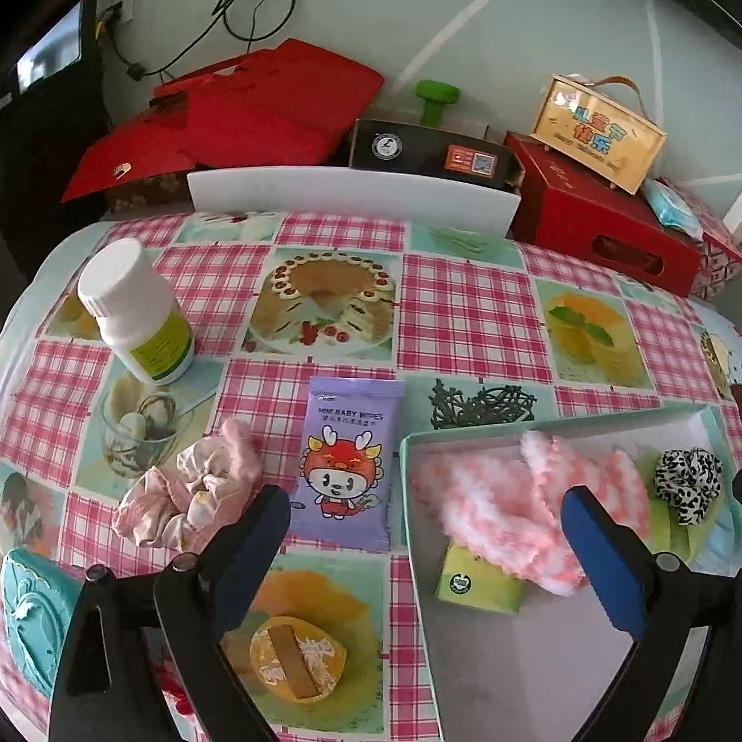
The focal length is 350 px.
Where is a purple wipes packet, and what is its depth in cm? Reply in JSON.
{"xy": [340, 498], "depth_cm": 17.8}
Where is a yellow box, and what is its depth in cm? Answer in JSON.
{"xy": [607, 137], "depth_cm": 36.8}
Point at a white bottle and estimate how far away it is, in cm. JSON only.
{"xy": [144, 326], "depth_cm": 15.3}
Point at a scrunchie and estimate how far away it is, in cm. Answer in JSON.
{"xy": [686, 478], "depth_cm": 18.5}
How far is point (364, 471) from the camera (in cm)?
18.8
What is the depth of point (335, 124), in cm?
28.2
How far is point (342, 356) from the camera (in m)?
0.236
